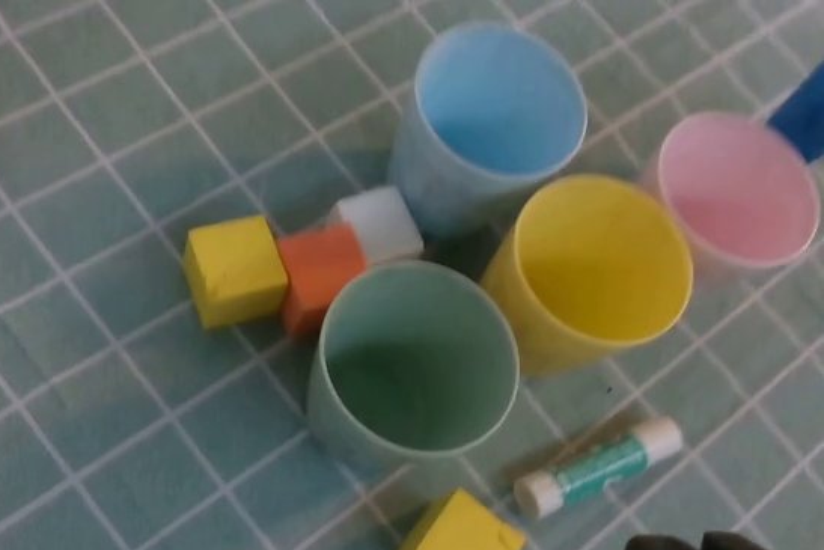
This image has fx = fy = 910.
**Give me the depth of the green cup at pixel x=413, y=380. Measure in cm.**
I'd estimate 41.0 cm.

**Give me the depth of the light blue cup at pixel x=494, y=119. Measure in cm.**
I'd estimate 43.5 cm.

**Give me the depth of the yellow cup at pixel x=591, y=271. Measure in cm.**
I'd estimate 42.3 cm.

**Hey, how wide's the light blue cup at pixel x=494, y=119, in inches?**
About 3.6 in.

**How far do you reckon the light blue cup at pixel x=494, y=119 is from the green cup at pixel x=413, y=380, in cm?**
13.2 cm

